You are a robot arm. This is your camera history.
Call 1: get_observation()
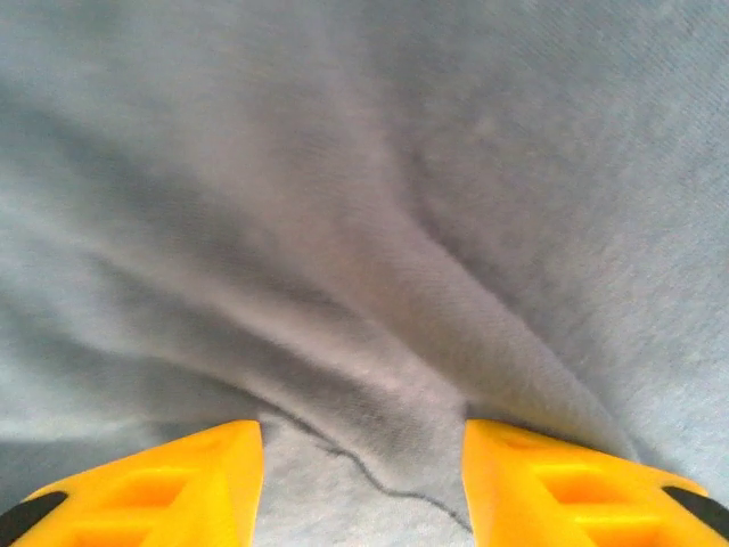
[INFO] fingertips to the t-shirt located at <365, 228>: 0.045 m
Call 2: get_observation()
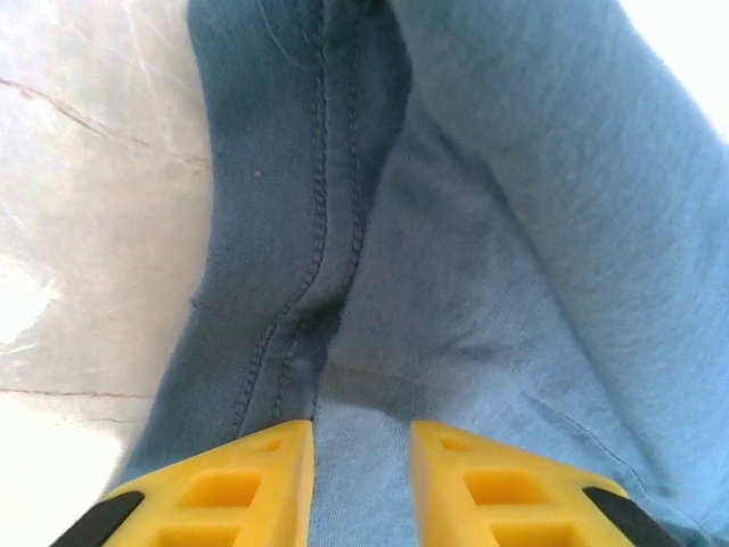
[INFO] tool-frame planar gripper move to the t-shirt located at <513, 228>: 0.034 m to the right; 0.037 m up
